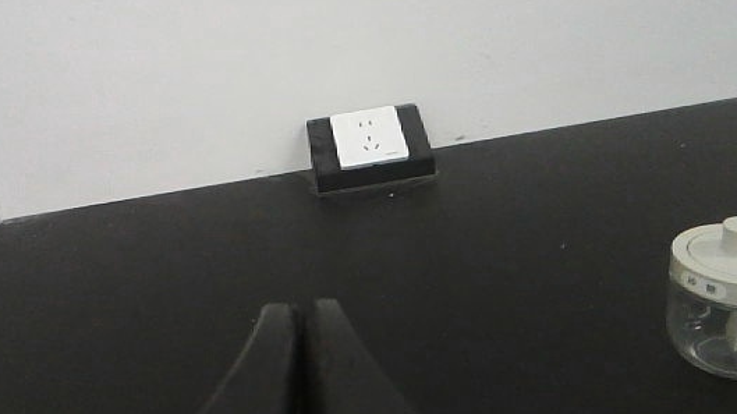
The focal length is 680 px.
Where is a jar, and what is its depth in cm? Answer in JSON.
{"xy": [715, 258], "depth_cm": 43.7}
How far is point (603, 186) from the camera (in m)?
0.739
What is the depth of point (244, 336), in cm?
57.5
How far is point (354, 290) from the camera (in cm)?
61.5
